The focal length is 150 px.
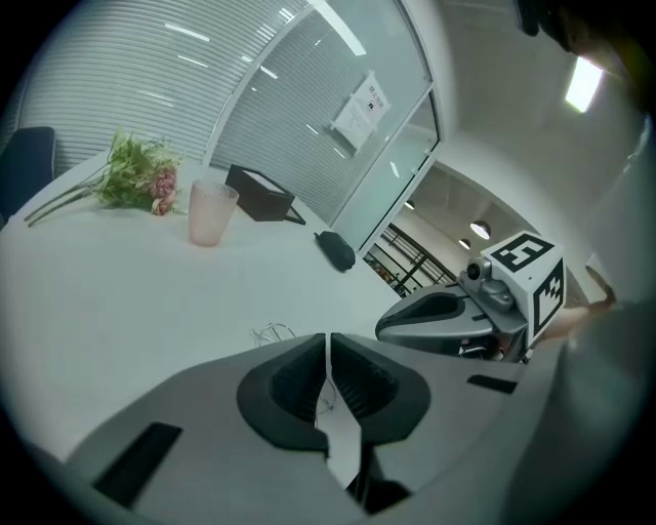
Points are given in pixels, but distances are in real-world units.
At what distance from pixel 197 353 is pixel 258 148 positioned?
2.922 feet

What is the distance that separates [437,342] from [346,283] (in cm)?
31.0

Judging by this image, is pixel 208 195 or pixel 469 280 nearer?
pixel 469 280

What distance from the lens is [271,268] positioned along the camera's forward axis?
28.9 centimetres

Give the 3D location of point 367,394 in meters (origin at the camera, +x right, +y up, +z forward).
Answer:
(0.020, -0.069, 0.063)

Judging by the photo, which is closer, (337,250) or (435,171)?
(337,250)

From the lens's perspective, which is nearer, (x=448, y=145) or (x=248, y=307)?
(x=248, y=307)

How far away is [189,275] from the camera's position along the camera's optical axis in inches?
6.76

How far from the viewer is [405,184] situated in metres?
1.931

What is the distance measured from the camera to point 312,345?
8.8cm

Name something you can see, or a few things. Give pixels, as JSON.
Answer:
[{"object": "glasses", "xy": [270, 333]}]

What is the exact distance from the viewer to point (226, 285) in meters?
0.200

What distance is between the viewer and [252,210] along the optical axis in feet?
1.304

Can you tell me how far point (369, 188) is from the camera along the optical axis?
151.6 centimetres

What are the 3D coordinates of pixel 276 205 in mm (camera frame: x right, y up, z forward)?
(-151, 161, 428)

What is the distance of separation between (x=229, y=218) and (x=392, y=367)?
285 mm

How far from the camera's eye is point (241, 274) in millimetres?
233

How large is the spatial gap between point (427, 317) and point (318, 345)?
0.105 metres
